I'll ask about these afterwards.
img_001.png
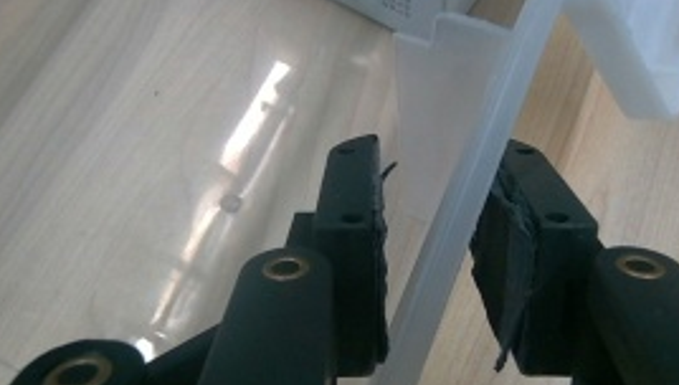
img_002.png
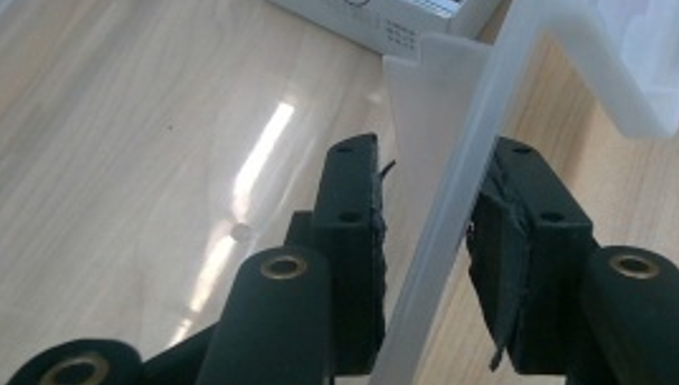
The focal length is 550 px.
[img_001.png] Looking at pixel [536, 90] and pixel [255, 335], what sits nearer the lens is pixel [255, 335].
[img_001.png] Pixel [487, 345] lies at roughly sixteen centimetres from the camera.
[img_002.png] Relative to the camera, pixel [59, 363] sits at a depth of six centimetres.
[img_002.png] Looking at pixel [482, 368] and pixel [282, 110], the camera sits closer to pixel [482, 368].
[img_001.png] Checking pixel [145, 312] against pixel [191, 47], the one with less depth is pixel [145, 312].
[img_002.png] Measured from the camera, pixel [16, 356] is eighteen centimetres away.
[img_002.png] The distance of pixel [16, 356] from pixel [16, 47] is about thirteen centimetres.
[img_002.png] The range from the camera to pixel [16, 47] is twenty-four centimetres.
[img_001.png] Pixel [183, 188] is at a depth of nineteen centimetres.
